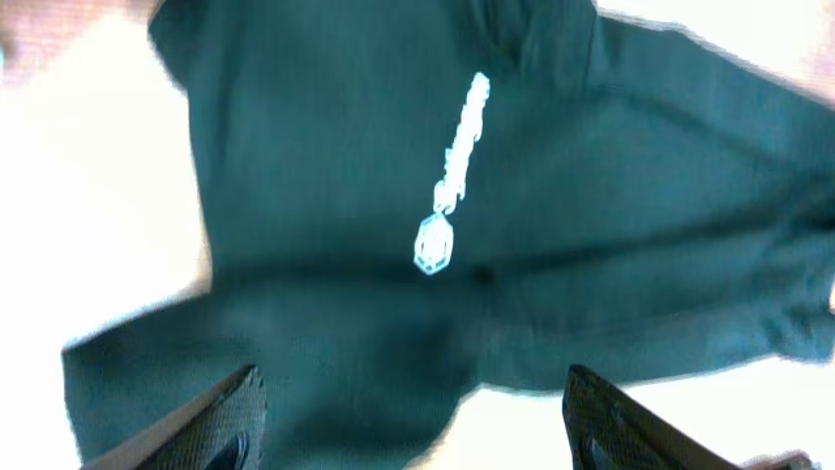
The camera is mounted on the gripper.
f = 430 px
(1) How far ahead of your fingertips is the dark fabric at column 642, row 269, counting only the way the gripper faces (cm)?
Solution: About 17.4 cm.
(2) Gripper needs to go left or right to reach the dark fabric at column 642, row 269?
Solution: Right.
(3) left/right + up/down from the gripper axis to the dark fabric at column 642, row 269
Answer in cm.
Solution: 15.1 cm to the right, 7.2 cm down.
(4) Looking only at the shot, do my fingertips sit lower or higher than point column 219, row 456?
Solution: Higher.
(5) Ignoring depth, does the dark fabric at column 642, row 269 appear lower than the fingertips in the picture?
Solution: No.
